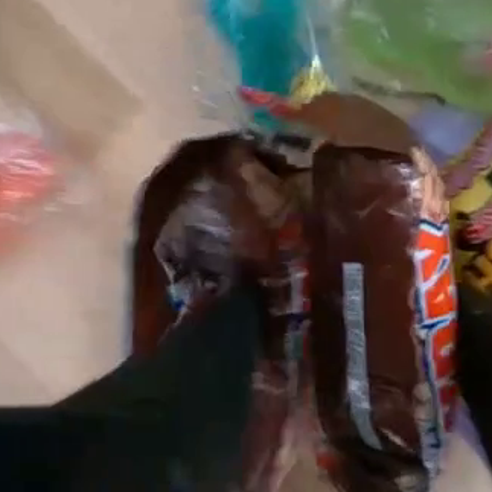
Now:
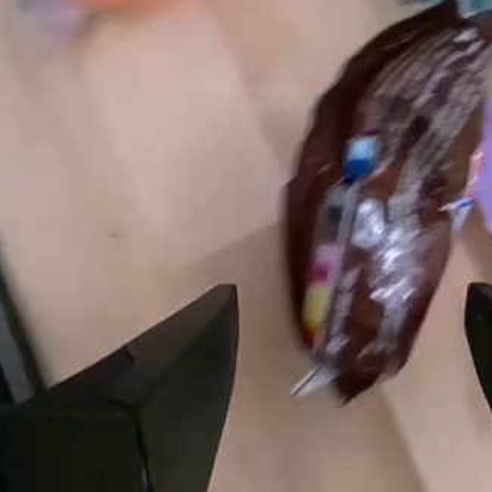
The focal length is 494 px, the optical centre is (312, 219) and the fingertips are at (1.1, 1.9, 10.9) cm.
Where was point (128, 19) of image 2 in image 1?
[5, 262]
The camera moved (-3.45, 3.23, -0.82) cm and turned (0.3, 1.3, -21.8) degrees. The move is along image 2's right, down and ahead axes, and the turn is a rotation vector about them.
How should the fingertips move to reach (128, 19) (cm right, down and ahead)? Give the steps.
Same point in image 1: (5, 262)
Lens distortion: small
Without the rotation = (5, 262) rotated by (-0.3, -1.3, 21.8) degrees = (-5, 144)
Shift in x = -5 - 128 = -133 px
Pixels from centre = -5 - 312 = -317 px
Depth = (focal length * move right - pixels from centre * move ahead) / shift = (494 * (-3.45) - (-317) * (-0.82)) / (-133) = (-1704.3 - 259.94) / (-133) = -1964.24 / (-133) = 14.8 cm
Right of the camera = (x - centre x) * depth / focal length = (128 - 312) * 14.8 / 494 = -5.5 cm
Down from the camera = (y - centre y) * depth / focal length = (19 - 219) * 14.8 / 494 = -6.0 cm
Offset = (right, down, depth) - fingertips = (-5.5, -6.0, 14.8) - (1.1, 1.9, 10.9) = (-6.6, -7.9, 3.9) cm
Between the fingers? no
